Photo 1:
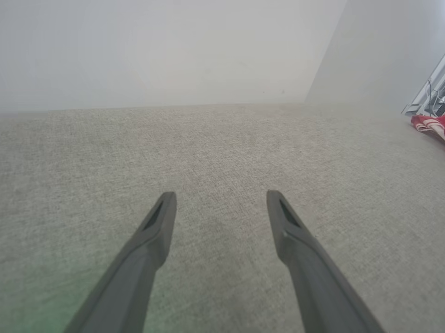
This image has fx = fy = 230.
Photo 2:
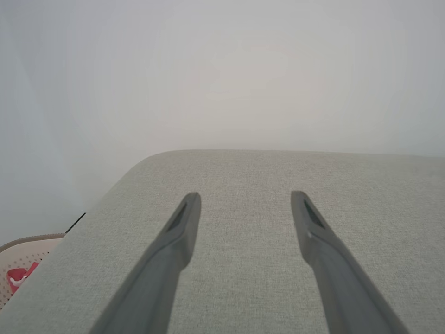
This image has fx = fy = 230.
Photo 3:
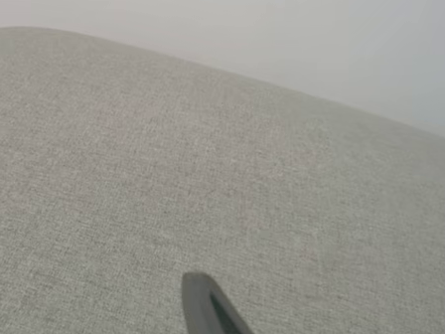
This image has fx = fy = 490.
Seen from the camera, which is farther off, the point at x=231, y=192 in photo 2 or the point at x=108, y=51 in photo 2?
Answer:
the point at x=108, y=51 in photo 2
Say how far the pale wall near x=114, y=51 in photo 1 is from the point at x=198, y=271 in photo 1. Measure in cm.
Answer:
33.3 cm
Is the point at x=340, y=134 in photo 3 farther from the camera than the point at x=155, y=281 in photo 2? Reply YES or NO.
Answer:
YES
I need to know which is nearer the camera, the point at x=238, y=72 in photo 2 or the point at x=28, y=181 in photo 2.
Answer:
the point at x=238, y=72 in photo 2
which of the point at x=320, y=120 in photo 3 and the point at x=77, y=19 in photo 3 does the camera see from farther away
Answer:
the point at x=77, y=19 in photo 3
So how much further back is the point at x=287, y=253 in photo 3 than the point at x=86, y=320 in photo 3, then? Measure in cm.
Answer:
7.2 cm
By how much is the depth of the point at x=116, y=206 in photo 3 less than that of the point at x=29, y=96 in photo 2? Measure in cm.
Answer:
40.4 cm
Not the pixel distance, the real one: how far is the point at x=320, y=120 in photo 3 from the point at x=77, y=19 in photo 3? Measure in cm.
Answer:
35.6 cm
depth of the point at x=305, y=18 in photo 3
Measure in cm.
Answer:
62.0 cm
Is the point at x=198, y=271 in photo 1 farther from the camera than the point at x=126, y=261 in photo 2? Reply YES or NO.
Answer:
NO
